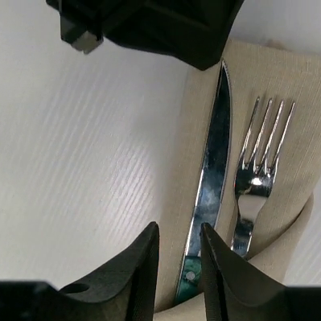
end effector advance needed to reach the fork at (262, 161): 2 inches
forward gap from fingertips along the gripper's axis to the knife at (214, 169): 2 inches
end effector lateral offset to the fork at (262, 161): right by 2 inches
